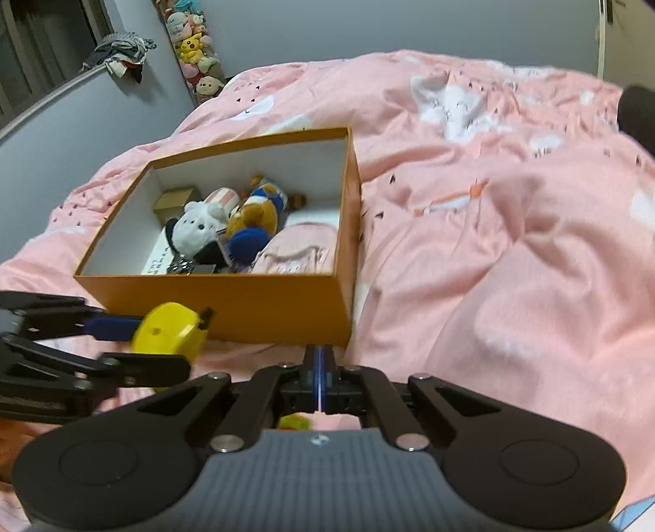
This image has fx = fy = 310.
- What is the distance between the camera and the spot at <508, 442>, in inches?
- Approximately 1.9 in.
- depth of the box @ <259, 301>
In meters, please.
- Approximately 0.246 m.
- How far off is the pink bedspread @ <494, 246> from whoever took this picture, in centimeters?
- Approximately 23.5 cm.
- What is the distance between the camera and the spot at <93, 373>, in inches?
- Approximately 4.1 in.
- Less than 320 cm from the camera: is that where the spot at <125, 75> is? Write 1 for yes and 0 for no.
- 1
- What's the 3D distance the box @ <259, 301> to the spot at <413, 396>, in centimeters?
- Approximately 18.3 cm.
